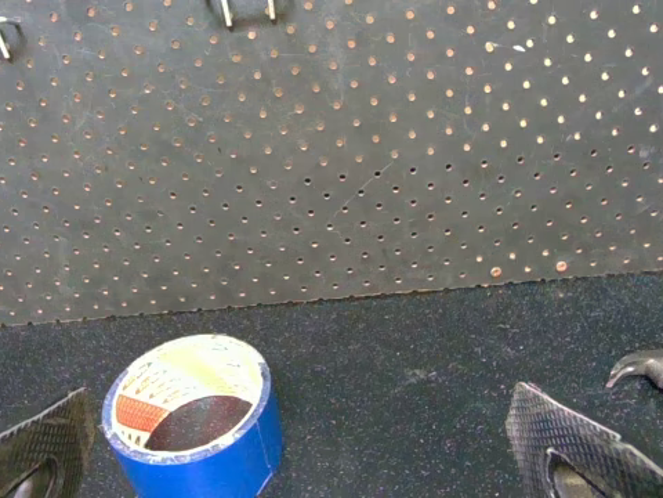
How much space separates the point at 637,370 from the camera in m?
0.283

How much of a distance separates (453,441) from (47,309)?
0.345 meters

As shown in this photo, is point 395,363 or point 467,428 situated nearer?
point 467,428

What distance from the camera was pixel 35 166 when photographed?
32.7 cm

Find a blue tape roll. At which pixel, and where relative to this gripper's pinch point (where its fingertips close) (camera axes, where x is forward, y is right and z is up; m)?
(195, 417), offset (0.183, -0.081, -0.076)

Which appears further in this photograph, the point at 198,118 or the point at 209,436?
the point at 198,118

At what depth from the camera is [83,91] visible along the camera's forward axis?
1.007 ft

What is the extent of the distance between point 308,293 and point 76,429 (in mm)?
294

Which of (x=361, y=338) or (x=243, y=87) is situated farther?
(x=361, y=338)

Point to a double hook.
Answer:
(228, 13)

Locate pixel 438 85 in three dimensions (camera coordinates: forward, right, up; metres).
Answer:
(0.313, 0.072, 0.111)

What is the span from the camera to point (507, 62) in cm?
30.8

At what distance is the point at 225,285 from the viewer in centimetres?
37.4

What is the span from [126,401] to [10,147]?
0.218 meters

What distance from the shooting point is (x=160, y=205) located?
1.125 feet

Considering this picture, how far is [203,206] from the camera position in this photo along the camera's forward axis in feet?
1.130

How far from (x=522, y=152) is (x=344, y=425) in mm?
225

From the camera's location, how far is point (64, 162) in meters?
0.327

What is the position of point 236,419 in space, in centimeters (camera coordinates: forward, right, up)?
(27.9, -6.0, -10.7)
